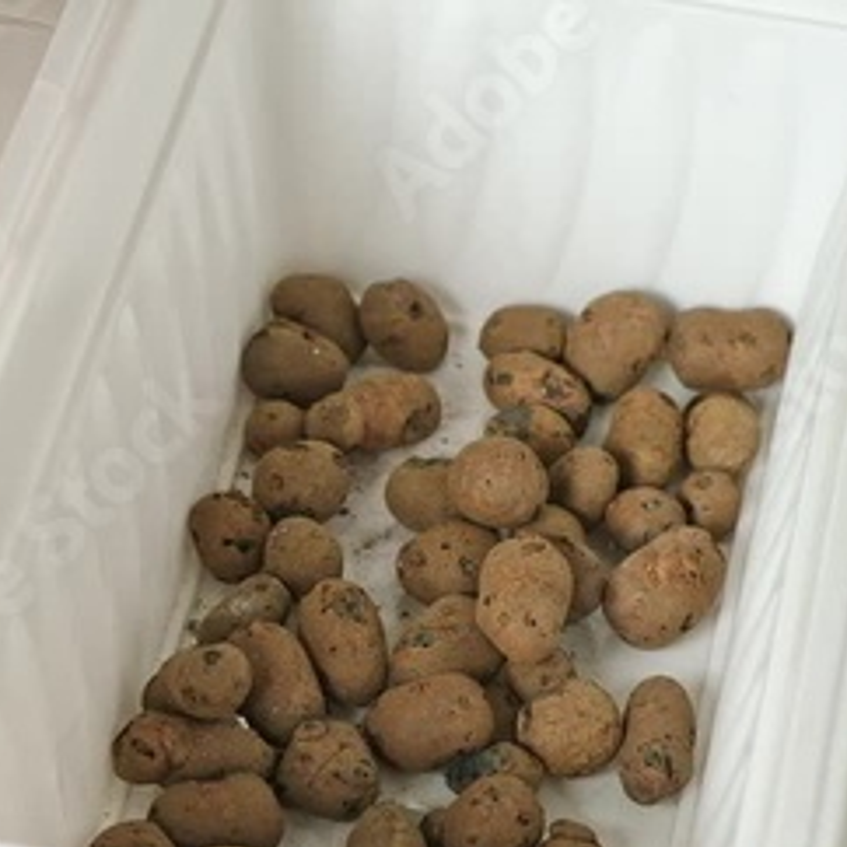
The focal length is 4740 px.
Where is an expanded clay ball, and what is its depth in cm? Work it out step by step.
Location: (187, 750)
Edge pixels: (113, 747), (274, 750)
Apparent size = sqrt((274 - 113)**2 + (750 - 747)**2) = 161 px
Real size ~ 2.6 cm
Distance = focal length * real size / apparent size = 4740 * 2.6 / 161 = 76.5 cm
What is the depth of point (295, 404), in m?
0.833
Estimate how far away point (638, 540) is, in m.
0.801
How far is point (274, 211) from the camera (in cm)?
84.5
